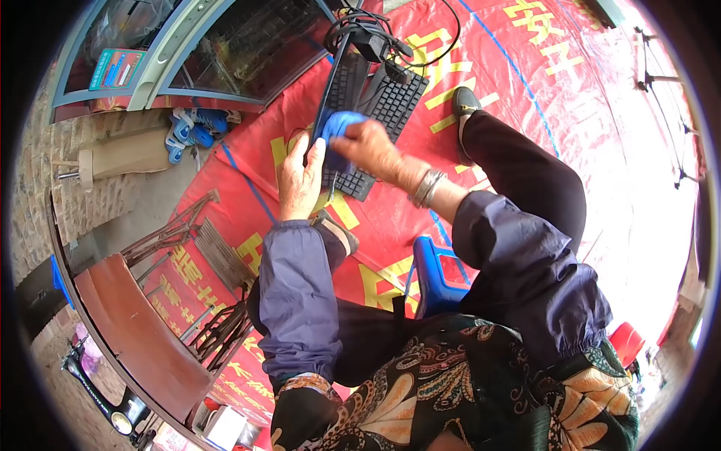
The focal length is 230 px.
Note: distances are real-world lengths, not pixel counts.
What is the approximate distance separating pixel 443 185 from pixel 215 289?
130.2 centimetres

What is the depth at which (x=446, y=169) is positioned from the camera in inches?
25.84

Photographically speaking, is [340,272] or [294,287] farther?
[340,272]

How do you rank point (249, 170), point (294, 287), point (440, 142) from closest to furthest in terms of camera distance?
1. point (294, 287)
2. point (440, 142)
3. point (249, 170)

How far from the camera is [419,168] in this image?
0.906ft

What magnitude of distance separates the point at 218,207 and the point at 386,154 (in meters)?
0.869

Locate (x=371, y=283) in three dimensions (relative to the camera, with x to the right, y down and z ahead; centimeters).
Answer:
(2.6, 20.8, 86.1)

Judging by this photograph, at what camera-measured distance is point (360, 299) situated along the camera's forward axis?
85.8cm

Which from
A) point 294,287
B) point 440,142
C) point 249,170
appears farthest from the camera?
point 249,170

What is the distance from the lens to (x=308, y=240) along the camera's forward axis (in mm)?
294

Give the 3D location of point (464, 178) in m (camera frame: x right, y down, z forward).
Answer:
(0.312, -0.158, 0.661)

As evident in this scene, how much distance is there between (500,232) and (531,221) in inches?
1.58

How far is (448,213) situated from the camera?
0.869ft

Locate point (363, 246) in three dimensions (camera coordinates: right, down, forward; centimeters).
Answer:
(-0.2, 6.0, 79.6)

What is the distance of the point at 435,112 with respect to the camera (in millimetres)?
606

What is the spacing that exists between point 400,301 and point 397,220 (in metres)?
0.378

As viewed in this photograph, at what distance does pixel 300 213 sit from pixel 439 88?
582mm

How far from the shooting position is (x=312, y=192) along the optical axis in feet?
0.985

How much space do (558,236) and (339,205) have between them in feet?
2.138

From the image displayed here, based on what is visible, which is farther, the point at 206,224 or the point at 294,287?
the point at 206,224

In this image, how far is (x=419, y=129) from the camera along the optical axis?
0.635 metres

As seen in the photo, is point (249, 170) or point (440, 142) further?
point (249, 170)

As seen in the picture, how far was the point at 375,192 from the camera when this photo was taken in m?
0.726
